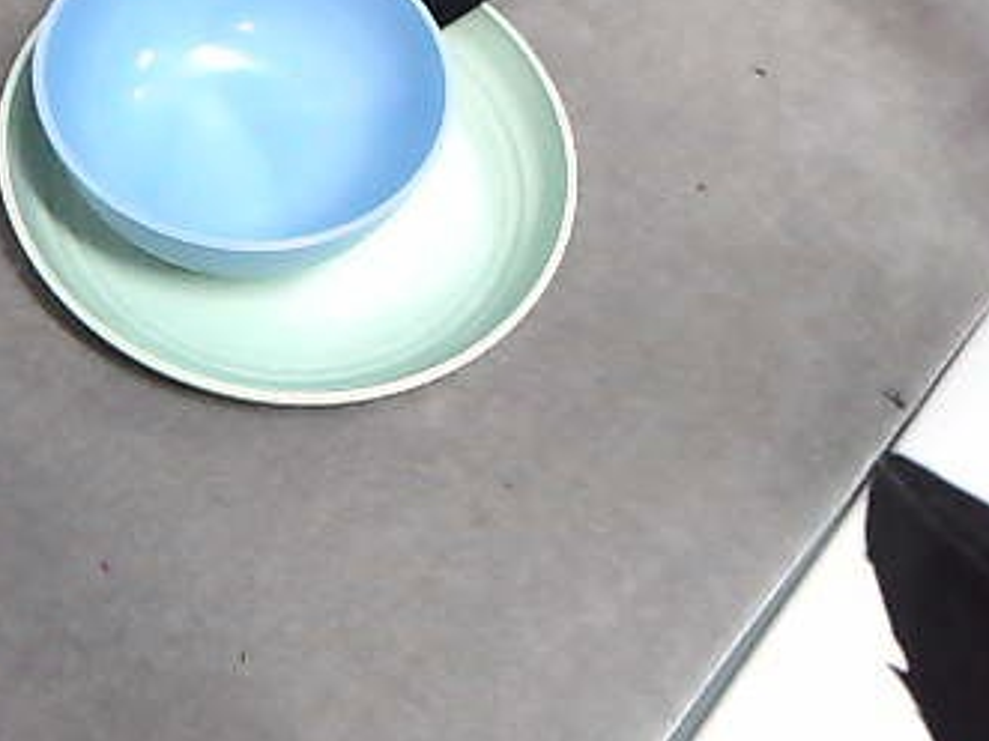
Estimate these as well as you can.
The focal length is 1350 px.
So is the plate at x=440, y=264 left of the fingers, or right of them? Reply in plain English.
In the photo, the plate at x=440, y=264 is found to the right of the gripper.
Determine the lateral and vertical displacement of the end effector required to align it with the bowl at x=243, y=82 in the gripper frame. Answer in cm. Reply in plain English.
The sideways and vertical offset from the gripper's axis to the bowl at x=243, y=82 is 5.0 cm left and 7.5 cm down.
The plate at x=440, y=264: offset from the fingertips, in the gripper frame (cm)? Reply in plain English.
The TCP reaches the plate at x=440, y=264 after a tool-frame translation of 2.3 cm right, 12.8 cm down and 33.6 cm forward.
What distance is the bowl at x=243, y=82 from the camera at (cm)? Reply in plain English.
The bowl at x=243, y=82 lies at roughly 51.1 cm from the camera.
